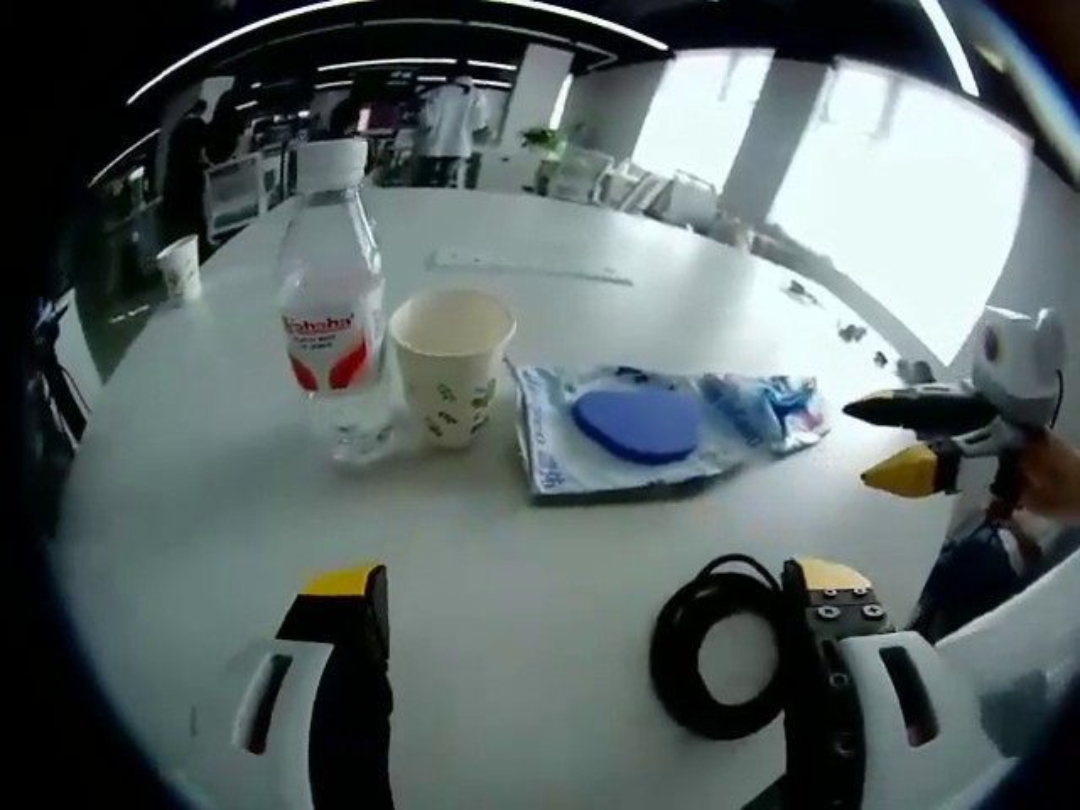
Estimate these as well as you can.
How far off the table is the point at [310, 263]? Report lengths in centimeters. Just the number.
12.9
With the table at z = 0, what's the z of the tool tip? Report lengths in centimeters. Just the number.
6.4
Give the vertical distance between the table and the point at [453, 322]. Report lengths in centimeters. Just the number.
6.7
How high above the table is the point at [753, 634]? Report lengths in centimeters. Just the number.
0.0
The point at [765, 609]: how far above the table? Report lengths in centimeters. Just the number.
0.0
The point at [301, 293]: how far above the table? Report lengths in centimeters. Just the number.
11.7
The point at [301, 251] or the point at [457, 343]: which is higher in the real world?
point at [301, 251]
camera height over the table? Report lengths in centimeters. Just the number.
18.3
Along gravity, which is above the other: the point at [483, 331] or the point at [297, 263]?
point at [297, 263]
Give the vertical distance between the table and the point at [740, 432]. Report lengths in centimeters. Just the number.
1.6
